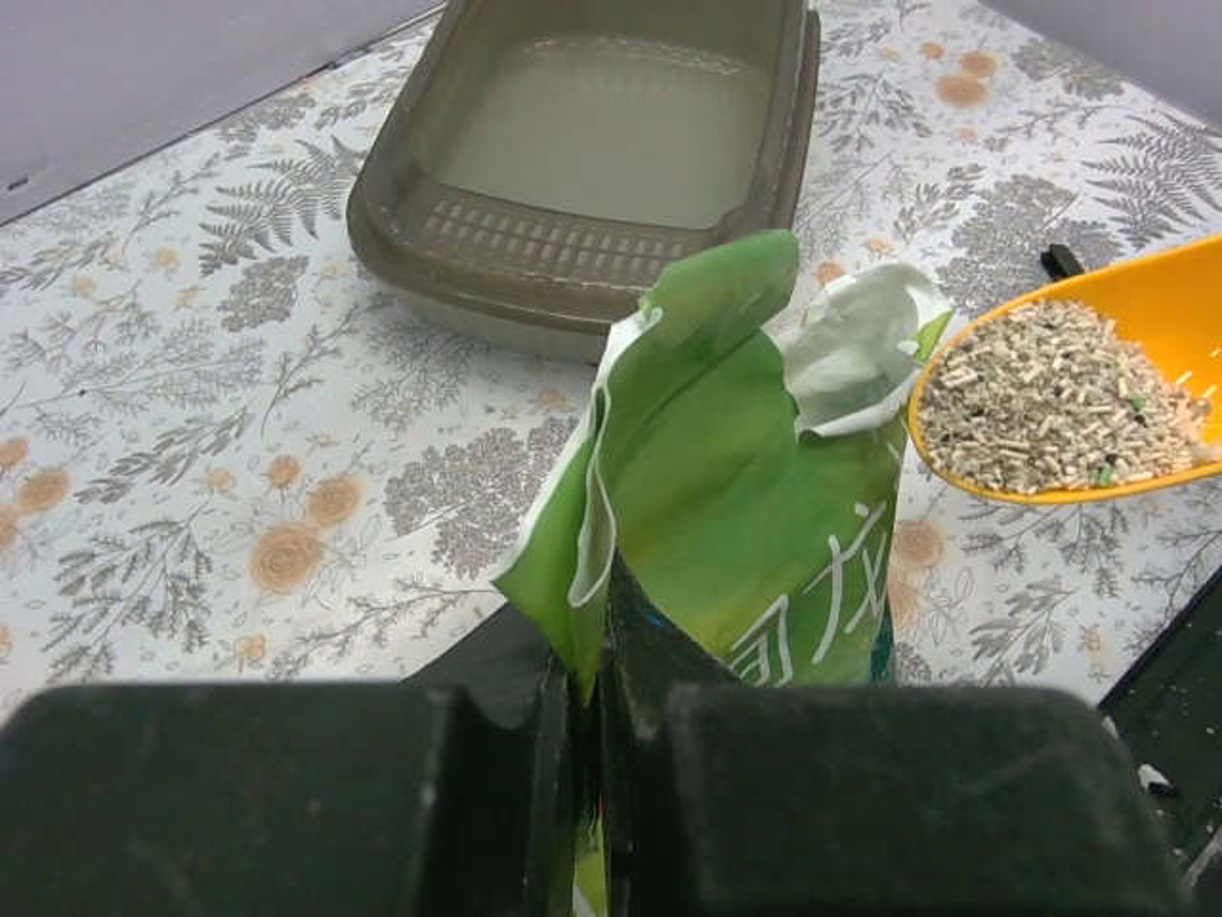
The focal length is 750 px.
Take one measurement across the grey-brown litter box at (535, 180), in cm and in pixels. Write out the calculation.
True size ≈ 26.2 cm
Edges: (358, 180), (800, 180)
Apparent size = 800 - 358 = 442 px
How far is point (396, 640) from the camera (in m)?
0.395
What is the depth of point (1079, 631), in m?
0.391
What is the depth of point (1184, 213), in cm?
52.9
